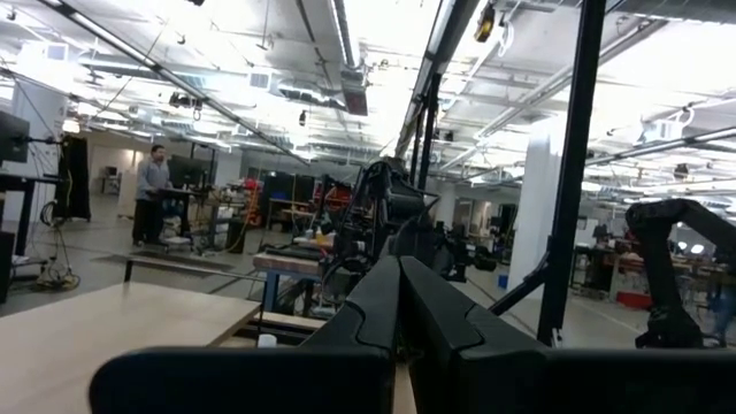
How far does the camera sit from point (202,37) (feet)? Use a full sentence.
The camera sees point (202,37) at a depth of 13.0 ft.
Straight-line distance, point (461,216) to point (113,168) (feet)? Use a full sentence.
As the crow flies, point (461,216) to point (113,168) is 15.5 ft.
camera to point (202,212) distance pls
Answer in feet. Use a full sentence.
Point (202,212) sits 16.3 ft from the camera.
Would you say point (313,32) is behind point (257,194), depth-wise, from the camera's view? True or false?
false
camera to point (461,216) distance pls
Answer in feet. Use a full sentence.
The depth of point (461,216) is 16.3 ft.
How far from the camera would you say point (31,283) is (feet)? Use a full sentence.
Along the camera's viewing axis, point (31,283) is 10.4 ft out.
